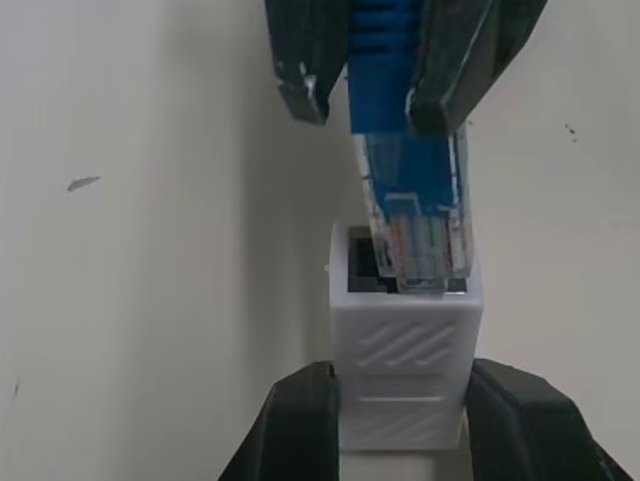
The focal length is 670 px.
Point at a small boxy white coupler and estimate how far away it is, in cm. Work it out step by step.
Pixel: (403, 345)
Edge pixels: (333, 337), (476, 337)
Size in the image = 476 - 333 = 143 px
True size ≈ 1.9 cm
Distance = focal length · true size / size in the image = 670 · 1.9 / 143 = 8.9 cm
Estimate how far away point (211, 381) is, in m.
0.115
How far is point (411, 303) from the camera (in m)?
0.084
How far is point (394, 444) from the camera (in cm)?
10.5
